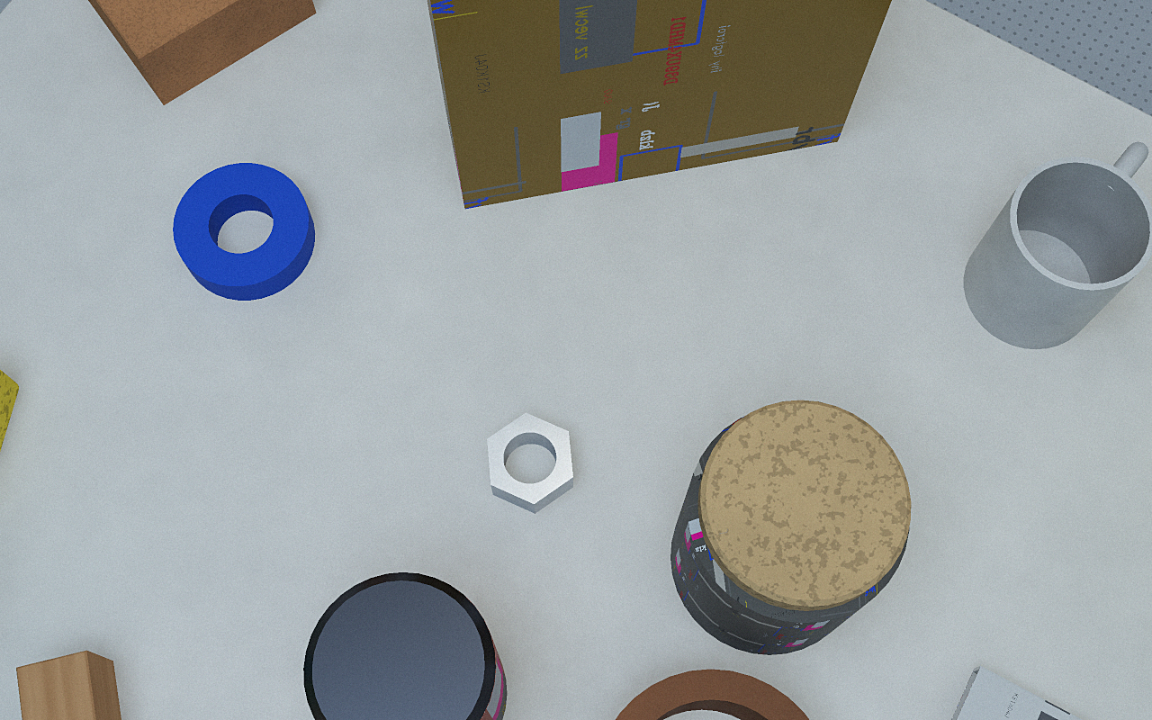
distance camera to the jar near (789, 526)	21.3 inches
depth reading for the nut near (518, 437)	26.2 inches
distance camera to the point at (850, 623)	25.7 inches
foreground pick, the point at (952, 2) vs the point at (496, 535)	the point at (496, 535)
distance camera to the point at (791, 58)	25.2 inches
